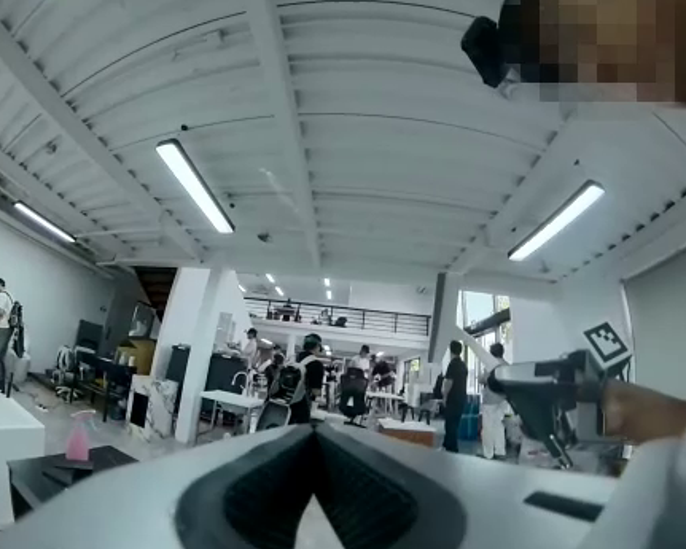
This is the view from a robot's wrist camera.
Q1. Depth reading at the point at column 325, row 256?
A1. 3.33 m

Q2. Depth of the point at column 292, row 258 from the viewer?
A2. 3.31 m

Q3. I'd like the distance from the camera to the point at column 467, row 242.
A3. 2.68 m

Q4. How far is the point at column 226, row 228 from me, looking through this camera?
A4. 2.23 m

